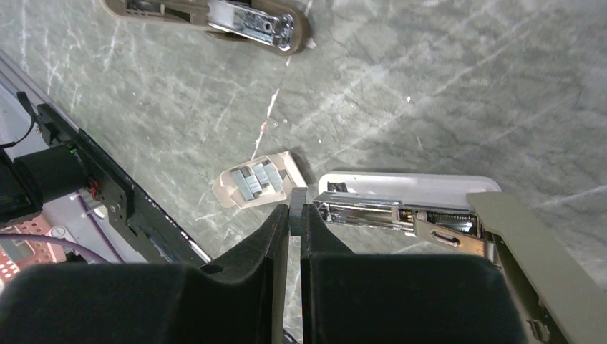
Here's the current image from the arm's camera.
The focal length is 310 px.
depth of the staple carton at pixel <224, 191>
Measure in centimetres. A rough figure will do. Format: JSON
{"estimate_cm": 26}

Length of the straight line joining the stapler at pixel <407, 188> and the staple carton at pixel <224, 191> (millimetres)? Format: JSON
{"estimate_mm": 153}

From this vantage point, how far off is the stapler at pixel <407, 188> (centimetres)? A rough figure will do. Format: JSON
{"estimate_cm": 17}

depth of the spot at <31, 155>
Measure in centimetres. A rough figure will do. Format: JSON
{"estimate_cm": 37}

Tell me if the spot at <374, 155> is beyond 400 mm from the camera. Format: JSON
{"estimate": false}

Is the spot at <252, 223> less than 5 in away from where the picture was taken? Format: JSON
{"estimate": false}

